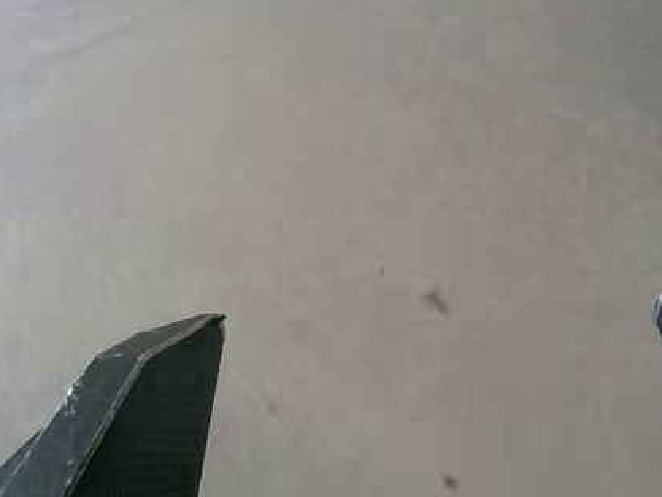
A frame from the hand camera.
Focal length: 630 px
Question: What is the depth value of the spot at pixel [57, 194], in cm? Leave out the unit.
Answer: 21.3

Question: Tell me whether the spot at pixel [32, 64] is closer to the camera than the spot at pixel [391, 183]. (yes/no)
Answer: no

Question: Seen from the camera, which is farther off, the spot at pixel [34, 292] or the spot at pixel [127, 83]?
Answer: spot at pixel [127, 83]

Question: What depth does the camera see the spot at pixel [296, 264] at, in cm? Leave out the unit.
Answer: 18.0

